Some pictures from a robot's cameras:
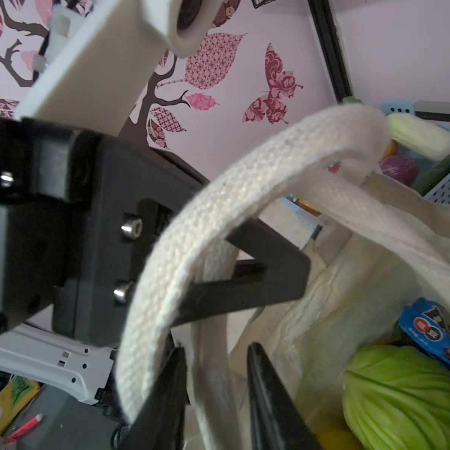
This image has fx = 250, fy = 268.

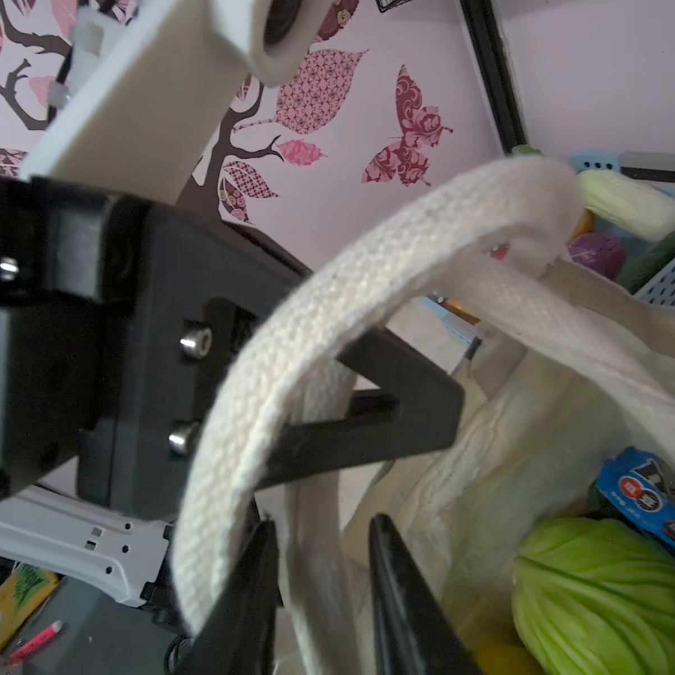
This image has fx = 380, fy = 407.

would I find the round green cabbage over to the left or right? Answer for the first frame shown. right
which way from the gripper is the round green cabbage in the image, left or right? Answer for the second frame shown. right
